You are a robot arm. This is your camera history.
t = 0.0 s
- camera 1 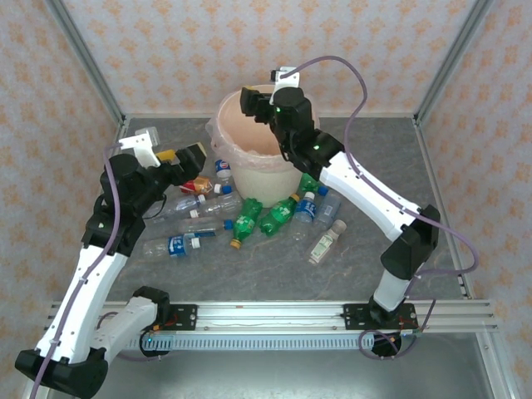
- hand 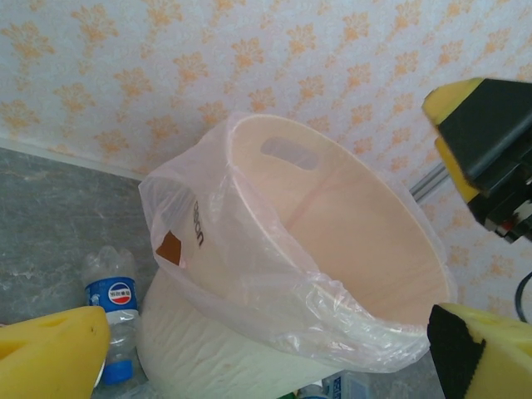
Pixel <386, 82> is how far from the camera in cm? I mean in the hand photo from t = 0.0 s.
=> 64.1
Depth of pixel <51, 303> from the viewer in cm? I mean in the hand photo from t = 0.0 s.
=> 39.1
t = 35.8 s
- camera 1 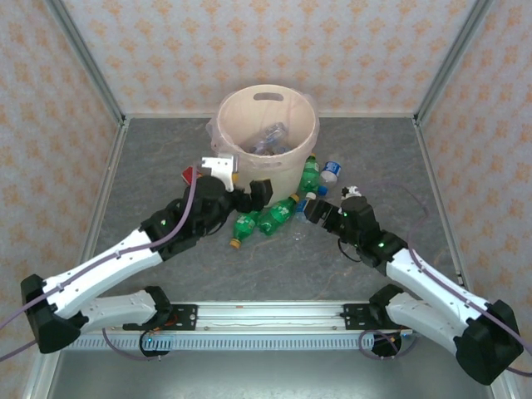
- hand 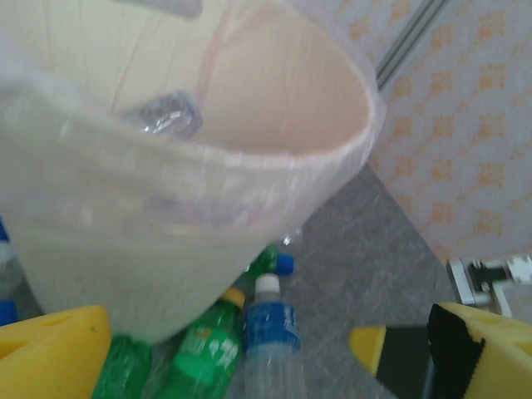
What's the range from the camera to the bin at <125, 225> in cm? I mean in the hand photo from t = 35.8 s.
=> 14.8
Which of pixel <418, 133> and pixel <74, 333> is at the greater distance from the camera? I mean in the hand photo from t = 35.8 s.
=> pixel <418, 133>
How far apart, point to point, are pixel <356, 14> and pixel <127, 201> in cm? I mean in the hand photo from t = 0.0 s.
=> 49.2
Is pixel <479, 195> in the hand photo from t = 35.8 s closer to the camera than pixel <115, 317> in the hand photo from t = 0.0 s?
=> no
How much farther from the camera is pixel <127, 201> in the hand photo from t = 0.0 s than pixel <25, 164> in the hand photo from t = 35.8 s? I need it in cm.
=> 44.4
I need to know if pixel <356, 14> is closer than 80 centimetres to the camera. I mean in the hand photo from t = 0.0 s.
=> yes
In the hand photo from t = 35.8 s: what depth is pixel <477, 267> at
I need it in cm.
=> 26.1
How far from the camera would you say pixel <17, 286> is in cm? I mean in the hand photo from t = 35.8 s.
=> 31.9
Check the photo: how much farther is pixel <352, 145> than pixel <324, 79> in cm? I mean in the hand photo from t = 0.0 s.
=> 14.3
